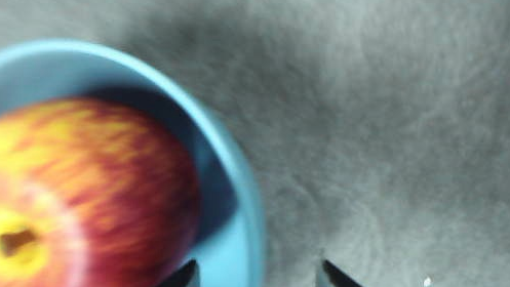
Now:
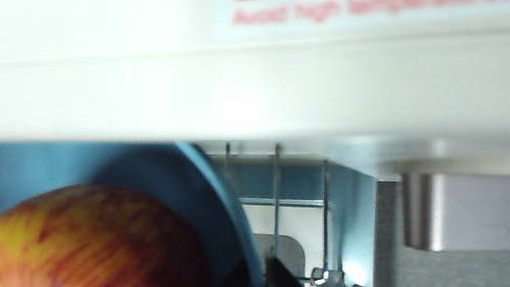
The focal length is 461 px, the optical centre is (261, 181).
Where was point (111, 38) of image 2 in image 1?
out of view
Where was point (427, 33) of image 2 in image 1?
out of view
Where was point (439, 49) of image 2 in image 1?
out of view
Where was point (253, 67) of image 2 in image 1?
out of view
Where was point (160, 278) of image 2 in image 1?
moved
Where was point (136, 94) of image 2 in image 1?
out of view
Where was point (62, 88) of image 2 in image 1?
out of view
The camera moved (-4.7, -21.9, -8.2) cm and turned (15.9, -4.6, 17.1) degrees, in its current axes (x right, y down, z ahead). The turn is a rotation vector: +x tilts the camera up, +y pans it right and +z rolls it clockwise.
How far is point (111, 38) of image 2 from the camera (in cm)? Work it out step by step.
Match in image 1: out of view, so can't triangulate
Estimated depth: about 7.0 cm
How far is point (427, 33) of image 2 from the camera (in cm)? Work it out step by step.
Match in image 1: out of view, so can't triangulate
Estimated depth: about 5.5 cm
